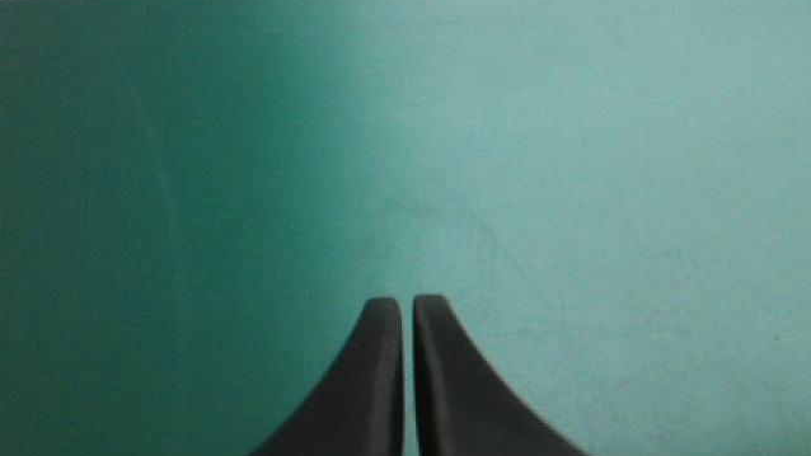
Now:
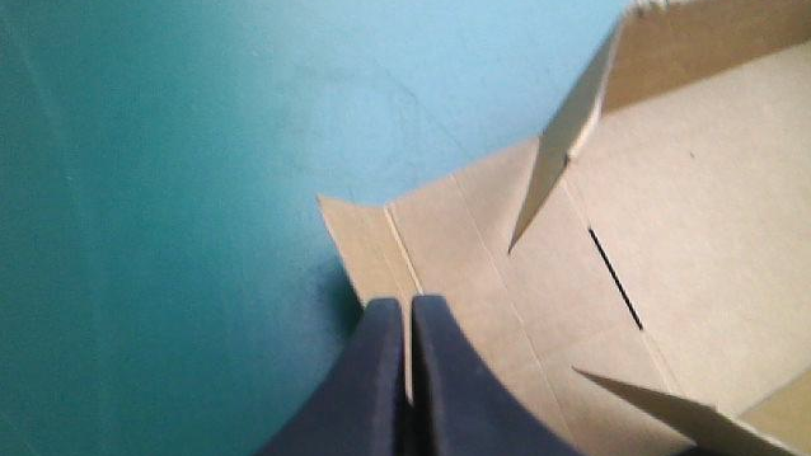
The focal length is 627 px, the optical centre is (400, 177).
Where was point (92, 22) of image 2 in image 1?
[222, 147]
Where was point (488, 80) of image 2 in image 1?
[568, 228]
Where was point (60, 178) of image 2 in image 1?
[171, 278]
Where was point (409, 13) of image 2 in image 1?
[497, 159]
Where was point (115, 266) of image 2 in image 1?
[200, 364]
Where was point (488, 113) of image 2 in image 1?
[566, 260]
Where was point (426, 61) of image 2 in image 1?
[508, 204]
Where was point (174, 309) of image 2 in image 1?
[244, 414]
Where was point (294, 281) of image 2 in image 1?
hidden
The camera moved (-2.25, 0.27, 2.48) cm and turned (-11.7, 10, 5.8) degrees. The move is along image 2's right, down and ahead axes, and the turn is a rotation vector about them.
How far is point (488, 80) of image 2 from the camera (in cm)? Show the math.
Match in image 1: (568, 228)
Lens distortion: small
Corrected for the turn = (568, 228) rotated by (11.7, -10, -5.8) degrees = (453, 88)
Shift in x = 453 - 488 = -35 px
Pixels from centre = 453 - 400 = 53 px
Depth = (focal length * move right - pixels from centre * move ahead) / shift = (627 * (-2.25) - 53 * 2.48) / (-35) = (-1410.75 - 131.44) / (-35) = -1542.19 / (-35) = 44.1 cm
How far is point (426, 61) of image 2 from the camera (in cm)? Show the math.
Match in image 1: (508, 204)
Lens distortion: small
Corrected for the turn = (508, 204) rotated by (11.7, -10, -5.8) degrees = (394, 70)
Shift in x = 394 - 426 = -32 px
Pixels from centre = 394 - 400 = -6 px
Depth = (focal length * move right - pixels from centre * move ahead) / shift = (627 * (-2.25) - (-6) * 2.48) / (-32) = (-1410.75 - (-14.88)) / (-32) = -1395.87 / (-32) = 43.6 cm
